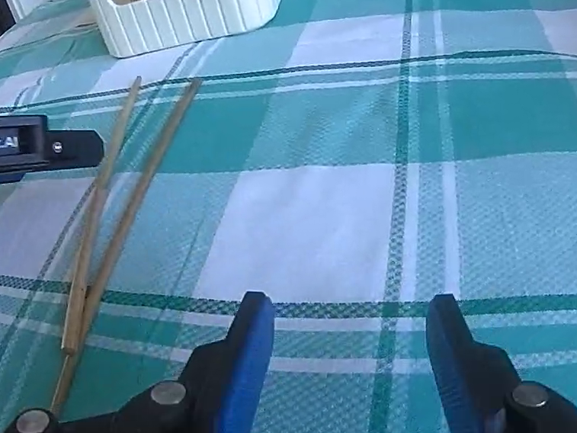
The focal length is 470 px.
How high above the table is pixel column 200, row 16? ~21 millimeters
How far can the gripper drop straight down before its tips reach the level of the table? ~34 millimeters
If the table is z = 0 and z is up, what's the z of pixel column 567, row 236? ~0 millimeters
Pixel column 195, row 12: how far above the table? ~26 millimeters
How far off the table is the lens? ~149 millimeters
